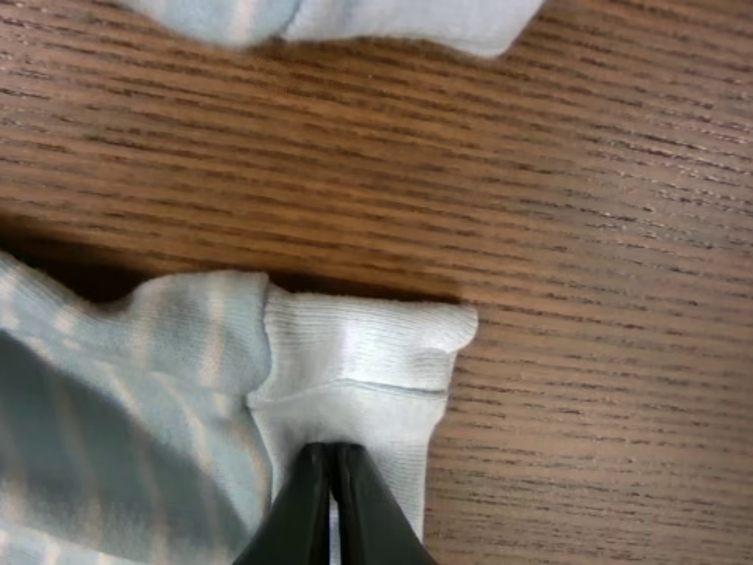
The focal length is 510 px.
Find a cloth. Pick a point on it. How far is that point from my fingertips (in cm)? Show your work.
Where the fingertips would meet: at (344, 467), depth ≈ 9.5 cm
Cloth: at (477, 25), depth ≈ 6.7 cm
Forward = object depth - fingertip depth = 6.7 - 9.5 = -2.8 cm
Right of the fingertips ≈ 1.8 cm
Down from the fingertips ≈ -6.9 cm
Straight-line distance = sqrt(forward^2 + right^2 + down^2) = sqrt((-2.8)^2 + 1.8^2 + (-6.9)^2) = 7.7 cm
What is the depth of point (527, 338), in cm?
8.9
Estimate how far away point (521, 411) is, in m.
0.095
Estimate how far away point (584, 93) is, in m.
0.074
